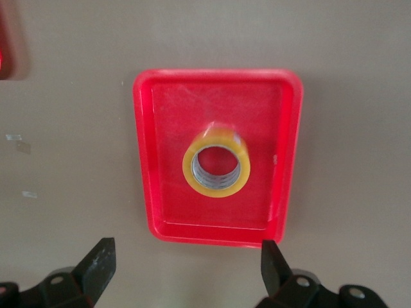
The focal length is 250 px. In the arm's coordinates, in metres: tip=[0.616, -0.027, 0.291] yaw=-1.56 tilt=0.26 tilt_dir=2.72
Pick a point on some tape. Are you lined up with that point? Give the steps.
Tape: pixel (216, 168)
Spot straight below the gripper: (216, 138)
Gap right in the image ~ -0.002 m
Gap up in the image ~ -0.073 m
Image right, in the arm's axes = (cos(yaw), sin(yaw)) = (cos(-1.56), sin(-1.56)) = (0.011, -1.000)
Image up, in the arm's axes = (-sin(yaw), cos(yaw)) = (1.000, 0.011)
Move = gap right * image right + gap up * image up = -0.002 * (0.011, -1.000) + (-0.073) * (1.000, 0.011) = (-0.073, 0.001) m
Goal = tip + move = (0.616, -0.027) + (-0.073, 0.001) = (0.543, -0.026) m
Distance to move = sqrt((-0.073)**2 + 0.001**2) = 0.073 m
Lined up (within 0.02 m)? 0.073 >= 0.02, so no
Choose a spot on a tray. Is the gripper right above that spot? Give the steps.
Tray: pixel (289, 128)
Spot straight below the gripper: (216, 138)
Gap right in the image ~ 0.117 m
Gap up in the image ~ 0.013 m
Image right, in the arm's axes = (cos(yaw), sin(yaw)) = (cos(-1.56), sin(-1.56)) = (0.011, -1.000)
Image up, in the arm's axes = (-sin(yaw), cos(yaw)) = (1.000, 0.011)
Move = gap right * image right + gap up * image up = 0.117 * (0.011, -1.000) + 0.013 * (1.000, 0.011) = (0.014, -0.117) m
Goal = tip + move = (0.616, -0.027) + (0.014, -0.117) = (0.630, -0.144) m
Distance to move = sqrt(0.014**2 + (-0.117)**2) = 0.118 m
Lined up (within 0.02 m)? 0.118 >= 0.02, so no
